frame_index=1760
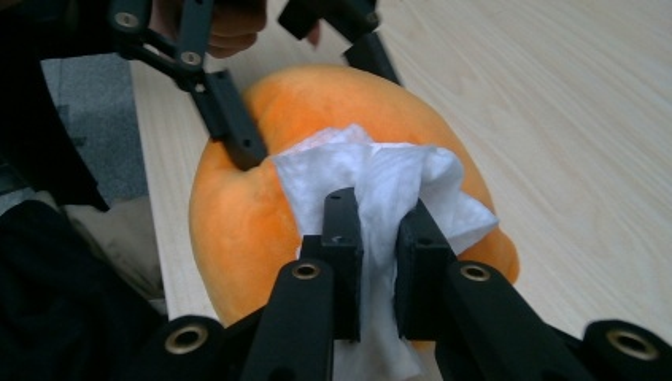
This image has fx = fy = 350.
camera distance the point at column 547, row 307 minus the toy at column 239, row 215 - 82mm
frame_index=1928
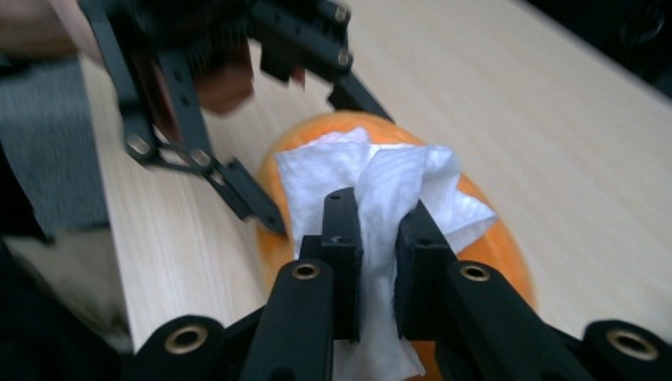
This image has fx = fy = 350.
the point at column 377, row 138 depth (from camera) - 139mm
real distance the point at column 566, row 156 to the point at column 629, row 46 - 1564mm
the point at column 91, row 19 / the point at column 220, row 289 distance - 166mm
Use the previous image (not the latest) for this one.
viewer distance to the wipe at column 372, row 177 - 88mm
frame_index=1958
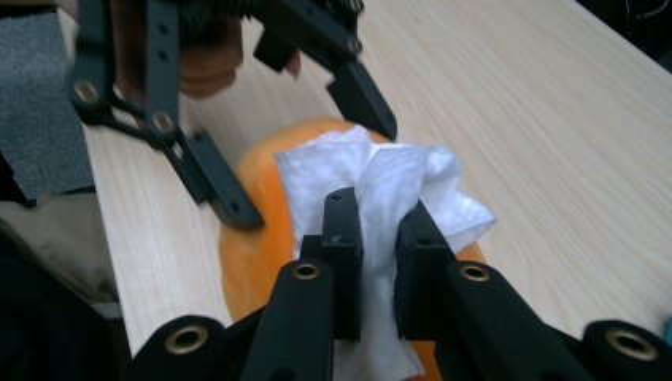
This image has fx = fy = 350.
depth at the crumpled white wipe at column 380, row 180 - 89mm
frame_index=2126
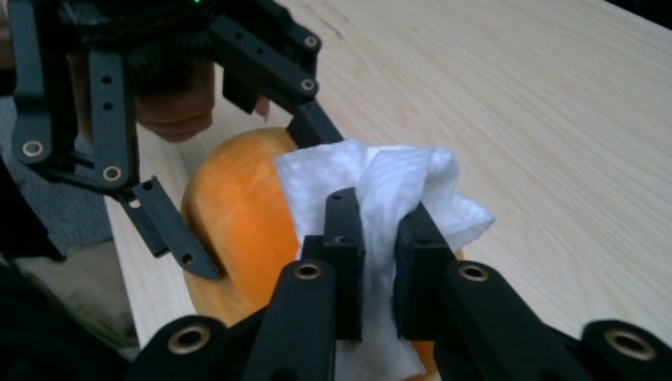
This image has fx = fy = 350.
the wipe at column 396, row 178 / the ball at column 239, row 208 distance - 46mm
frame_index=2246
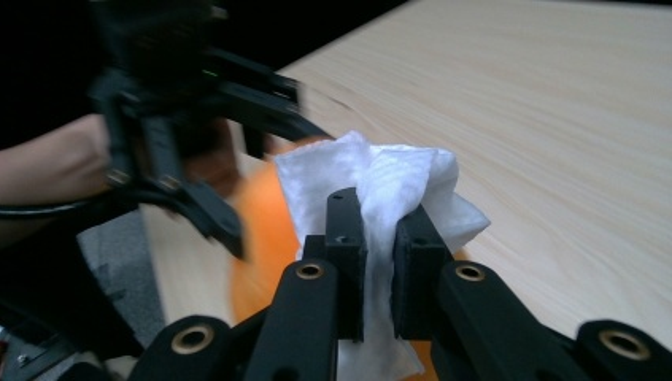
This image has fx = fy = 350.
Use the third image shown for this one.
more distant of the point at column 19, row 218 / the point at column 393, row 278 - the point at column 19, row 218
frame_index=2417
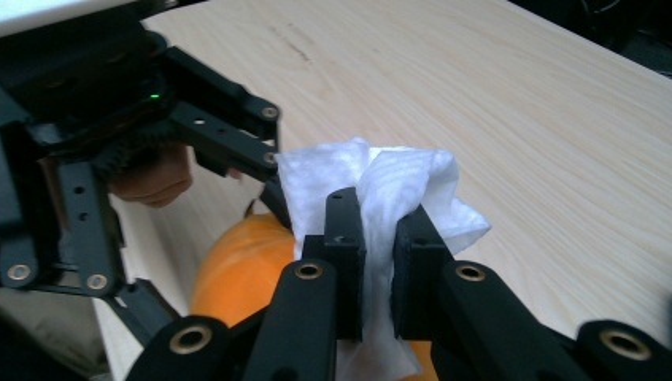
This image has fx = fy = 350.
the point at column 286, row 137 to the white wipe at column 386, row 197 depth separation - 230mm
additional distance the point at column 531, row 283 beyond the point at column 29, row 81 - 134mm
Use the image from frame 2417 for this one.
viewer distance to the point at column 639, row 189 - 293mm
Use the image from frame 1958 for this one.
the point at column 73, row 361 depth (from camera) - 210mm
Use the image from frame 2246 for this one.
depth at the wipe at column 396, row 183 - 87mm
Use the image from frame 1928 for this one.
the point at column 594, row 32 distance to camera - 1347mm
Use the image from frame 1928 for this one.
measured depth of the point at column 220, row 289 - 230mm
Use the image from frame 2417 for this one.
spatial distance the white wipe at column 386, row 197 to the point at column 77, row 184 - 112mm
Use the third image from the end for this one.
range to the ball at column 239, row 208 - 100mm
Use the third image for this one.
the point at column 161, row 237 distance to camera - 220mm
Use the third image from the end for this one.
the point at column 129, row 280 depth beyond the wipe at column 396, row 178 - 126mm
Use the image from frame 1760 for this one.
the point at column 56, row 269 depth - 234mm
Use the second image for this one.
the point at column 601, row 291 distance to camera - 260mm
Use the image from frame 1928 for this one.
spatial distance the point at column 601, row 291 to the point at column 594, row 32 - 1528mm
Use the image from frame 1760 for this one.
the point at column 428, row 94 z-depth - 267mm
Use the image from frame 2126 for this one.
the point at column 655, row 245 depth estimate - 231mm
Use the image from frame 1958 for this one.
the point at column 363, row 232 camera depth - 85mm
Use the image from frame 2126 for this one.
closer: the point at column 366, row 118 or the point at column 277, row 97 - the point at column 277, row 97
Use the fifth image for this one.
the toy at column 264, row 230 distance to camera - 110mm
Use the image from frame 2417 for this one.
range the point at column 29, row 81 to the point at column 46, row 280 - 65mm
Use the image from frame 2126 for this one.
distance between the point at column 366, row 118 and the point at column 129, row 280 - 215mm
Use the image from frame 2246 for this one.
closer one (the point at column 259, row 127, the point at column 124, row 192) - the point at column 124, row 192
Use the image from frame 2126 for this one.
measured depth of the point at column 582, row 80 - 339mm
